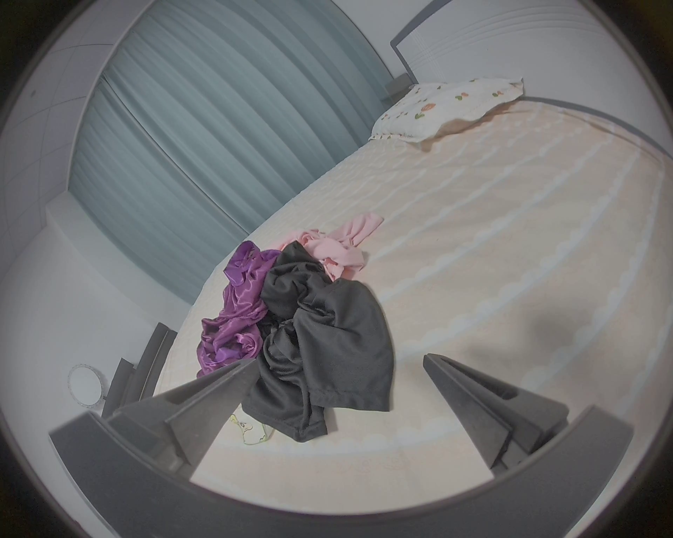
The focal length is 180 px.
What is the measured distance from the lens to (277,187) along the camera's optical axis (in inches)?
53.31

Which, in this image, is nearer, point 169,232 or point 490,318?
point 490,318

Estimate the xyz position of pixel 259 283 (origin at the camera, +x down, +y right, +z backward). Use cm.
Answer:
(2.1, -11.4, -25.8)

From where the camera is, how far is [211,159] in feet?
3.706

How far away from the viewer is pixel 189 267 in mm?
1779

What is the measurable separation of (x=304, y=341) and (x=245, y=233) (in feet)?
5.436

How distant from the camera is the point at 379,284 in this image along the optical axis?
9.53 inches

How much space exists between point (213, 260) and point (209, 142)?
1.182m

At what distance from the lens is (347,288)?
23.9 cm

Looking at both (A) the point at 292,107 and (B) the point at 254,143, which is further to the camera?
(B) the point at 254,143

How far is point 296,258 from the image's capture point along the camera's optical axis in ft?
0.912

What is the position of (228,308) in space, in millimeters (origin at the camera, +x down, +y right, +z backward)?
(82, -228, -345)

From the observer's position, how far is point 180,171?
3.696 feet

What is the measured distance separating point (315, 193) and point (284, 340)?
0.730m

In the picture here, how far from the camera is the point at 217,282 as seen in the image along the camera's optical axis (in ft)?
3.093

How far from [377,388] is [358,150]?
42.25 inches

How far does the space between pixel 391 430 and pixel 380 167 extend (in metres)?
0.615

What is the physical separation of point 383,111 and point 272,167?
94.0 cm

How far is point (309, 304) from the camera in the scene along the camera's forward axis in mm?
257

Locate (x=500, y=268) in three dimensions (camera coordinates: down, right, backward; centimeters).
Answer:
(-0.1, 17.2, -15.0)

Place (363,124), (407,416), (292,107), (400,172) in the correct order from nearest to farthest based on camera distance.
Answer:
1. (407,416)
2. (400,172)
3. (292,107)
4. (363,124)

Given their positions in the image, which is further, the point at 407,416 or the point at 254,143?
the point at 254,143

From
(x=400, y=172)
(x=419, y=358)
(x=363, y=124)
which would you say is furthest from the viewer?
(x=363, y=124)
